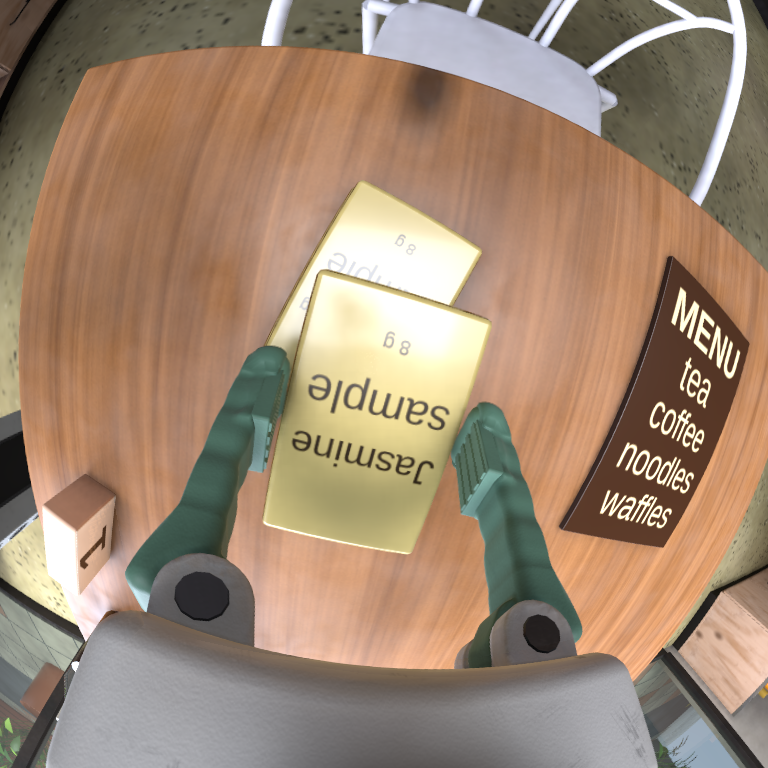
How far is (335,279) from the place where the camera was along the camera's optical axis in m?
0.122

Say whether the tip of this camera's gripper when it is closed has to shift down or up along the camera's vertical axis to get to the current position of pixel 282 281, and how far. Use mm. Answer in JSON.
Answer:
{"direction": "up", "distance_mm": 62}

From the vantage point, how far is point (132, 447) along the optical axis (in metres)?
0.179

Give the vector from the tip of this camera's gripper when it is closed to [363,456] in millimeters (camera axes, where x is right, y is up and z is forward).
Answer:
(-5, -19, 1)

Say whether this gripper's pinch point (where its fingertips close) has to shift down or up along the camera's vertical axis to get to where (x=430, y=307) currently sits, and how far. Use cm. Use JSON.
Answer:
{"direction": "up", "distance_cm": 3.8}

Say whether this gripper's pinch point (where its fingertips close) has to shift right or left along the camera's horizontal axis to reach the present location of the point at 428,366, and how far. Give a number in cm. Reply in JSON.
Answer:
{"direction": "right", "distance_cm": 2.0}

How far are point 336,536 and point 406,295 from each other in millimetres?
104

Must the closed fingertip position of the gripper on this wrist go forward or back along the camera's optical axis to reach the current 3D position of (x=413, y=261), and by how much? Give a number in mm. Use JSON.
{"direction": "forward", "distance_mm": 22}

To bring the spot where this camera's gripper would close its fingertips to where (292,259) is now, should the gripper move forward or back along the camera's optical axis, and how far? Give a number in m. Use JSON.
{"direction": "forward", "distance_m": 0.032}

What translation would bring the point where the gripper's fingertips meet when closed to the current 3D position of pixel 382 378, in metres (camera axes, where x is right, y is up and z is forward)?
(0.002, 0.012, -0.004)

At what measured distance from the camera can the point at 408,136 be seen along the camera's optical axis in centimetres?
15.8

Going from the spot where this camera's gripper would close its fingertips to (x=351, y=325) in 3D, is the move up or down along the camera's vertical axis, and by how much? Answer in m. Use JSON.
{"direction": "up", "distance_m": 0.031}

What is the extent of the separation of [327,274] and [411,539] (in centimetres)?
11.6

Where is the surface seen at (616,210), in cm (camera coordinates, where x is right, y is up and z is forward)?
(15.0, 11.2, 17.5)

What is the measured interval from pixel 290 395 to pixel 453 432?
0.065 metres

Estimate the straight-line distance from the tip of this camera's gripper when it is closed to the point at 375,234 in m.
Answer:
0.081

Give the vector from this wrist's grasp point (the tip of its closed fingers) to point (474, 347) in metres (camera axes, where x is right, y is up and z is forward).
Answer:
(0.038, 0.024, -0.003)

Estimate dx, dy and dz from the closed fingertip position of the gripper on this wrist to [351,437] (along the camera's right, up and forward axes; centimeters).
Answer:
(-0.9, -1.1, -0.1)

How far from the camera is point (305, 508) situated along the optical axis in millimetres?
139

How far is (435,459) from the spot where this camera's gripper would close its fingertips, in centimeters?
3.2
